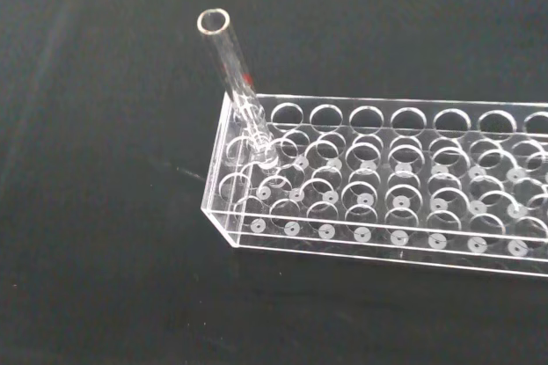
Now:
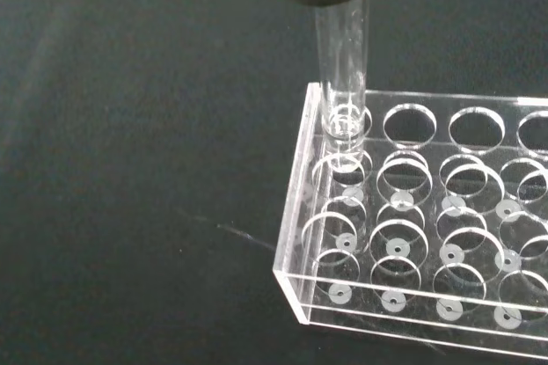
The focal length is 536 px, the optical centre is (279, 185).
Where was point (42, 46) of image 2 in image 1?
[51, 36]
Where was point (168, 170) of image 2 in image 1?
[142, 132]
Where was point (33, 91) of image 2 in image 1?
[46, 72]
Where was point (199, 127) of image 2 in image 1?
[165, 101]
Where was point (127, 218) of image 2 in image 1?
[114, 165]
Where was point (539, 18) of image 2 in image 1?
[408, 27]
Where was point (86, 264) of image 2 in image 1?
[86, 196]
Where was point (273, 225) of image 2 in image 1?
hidden
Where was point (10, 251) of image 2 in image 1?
[34, 186]
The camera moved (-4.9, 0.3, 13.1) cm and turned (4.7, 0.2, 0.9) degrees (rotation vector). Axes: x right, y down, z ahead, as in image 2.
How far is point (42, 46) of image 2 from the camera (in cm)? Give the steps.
Same point in image 1: (51, 36)
Lens distortion: small
Corrected for the turn = (51, 36) rotated by (-4.7, -0.2, -0.9) degrees = (51, 86)
Parallax in y = 86 − 46 = 40 px
Pixels from centre = 86 − 185 = -99 px
Depth = (focal length × move down − pixels from centre × move ahead) / parallax = (536 × 0.3 − (-99) × 13.1) / 40 = (160.8 − (-1296.9)) / 40 = 1457.7 / 40 = 36.4 cm
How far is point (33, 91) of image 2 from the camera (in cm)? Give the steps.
Same point in image 1: (46, 72)
Lens distortion: small
Corrected for the turn = (46, 72) rotated by (-4.7, -0.2, -0.9) degrees = (46, 121)
Parallax in y = 121 − 91 = 30 px
Pixels from centre = 121 − 185 = -64 px
Depth = (focal length × move down − pixels from centre × move ahead) / parallax = (536 × 0.3 − (-64) × 13.1) / 30 = (160.8 − (-838.4)) / 30 = 999.2 / 30 = 33.3 cm
